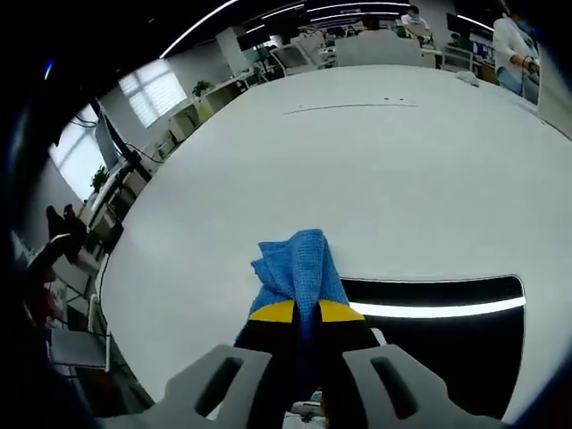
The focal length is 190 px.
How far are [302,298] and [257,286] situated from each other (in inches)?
2.80

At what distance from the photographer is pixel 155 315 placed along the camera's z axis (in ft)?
0.536

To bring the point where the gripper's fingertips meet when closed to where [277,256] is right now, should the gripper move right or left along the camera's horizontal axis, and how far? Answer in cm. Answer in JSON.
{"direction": "left", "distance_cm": 2.5}

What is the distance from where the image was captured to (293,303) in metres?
0.099

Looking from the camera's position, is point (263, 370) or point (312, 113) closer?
point (263, 370)

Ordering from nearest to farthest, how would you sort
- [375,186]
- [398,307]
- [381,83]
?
[398,307], [375,186], [381,83]

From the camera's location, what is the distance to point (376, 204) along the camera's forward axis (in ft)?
0.568

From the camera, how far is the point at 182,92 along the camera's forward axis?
11.696 feet

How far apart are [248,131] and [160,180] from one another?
30.3 centimetres

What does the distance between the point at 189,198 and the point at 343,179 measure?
25.9cm

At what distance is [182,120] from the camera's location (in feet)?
11.972

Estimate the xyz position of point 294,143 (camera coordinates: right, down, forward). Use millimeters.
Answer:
(-4, -121, 289)

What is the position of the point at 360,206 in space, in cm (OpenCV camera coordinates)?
(6.3, -1.1, 17.7)

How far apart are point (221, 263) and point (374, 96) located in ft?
1.486

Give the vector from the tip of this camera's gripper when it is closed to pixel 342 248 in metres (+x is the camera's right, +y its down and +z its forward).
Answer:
(0.028, -0.029, 0.028)

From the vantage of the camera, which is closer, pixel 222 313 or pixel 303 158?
pixel 222 313

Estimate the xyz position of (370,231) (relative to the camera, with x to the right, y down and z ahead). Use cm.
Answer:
(6.5, 1.3, 15.8)

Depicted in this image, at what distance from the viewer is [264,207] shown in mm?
216

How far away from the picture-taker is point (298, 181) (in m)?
0.226

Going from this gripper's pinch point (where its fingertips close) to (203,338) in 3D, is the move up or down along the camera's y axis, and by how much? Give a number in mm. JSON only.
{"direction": "down", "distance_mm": 60}

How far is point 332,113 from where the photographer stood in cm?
32.5

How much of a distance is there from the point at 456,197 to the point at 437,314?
12.4 cm

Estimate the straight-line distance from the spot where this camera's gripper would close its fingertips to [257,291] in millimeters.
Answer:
54

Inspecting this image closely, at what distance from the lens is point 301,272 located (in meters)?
0.107

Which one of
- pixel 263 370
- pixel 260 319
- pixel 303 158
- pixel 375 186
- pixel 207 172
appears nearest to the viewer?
pixel 263 370

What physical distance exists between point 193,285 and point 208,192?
158 mm

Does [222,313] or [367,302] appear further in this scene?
[222,313]
